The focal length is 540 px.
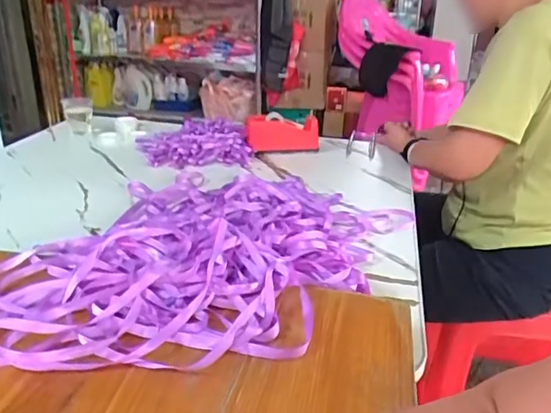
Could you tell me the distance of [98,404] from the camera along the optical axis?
40.3 cm

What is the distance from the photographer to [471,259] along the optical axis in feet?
3.29

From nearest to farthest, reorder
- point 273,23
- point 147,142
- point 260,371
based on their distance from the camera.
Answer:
point 260,371 → point 147,142 → point 273,23

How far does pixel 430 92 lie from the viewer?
2.56 m

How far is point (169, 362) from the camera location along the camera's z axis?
452 millimetres

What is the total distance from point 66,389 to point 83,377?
0.02 meters

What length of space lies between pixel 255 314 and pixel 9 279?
26.0 centimetres

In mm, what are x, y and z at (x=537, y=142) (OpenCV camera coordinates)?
(437, -107, 889)

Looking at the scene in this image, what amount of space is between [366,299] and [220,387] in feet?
0.64

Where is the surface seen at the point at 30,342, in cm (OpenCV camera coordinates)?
(-21.0, 11.7, 46.4)

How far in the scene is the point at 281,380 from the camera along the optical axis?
17.13 inches

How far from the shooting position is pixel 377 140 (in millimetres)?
1205

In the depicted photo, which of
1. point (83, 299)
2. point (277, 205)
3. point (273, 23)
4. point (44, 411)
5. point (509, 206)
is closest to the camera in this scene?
point (44, 411)

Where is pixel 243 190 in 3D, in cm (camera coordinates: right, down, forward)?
(-4.9, -2.5, 82.2)

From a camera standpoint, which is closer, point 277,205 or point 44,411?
point 44,411

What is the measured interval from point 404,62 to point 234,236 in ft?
7.78

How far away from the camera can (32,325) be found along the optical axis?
45.6 centimetres

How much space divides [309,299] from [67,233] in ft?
1.38

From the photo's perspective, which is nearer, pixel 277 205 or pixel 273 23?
pixel 277 205

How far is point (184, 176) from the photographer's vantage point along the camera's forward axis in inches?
38.01

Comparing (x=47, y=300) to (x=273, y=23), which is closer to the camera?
(x=47, y=300)

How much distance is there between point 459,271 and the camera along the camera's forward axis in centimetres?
100.0

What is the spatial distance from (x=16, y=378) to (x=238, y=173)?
61.6 cm
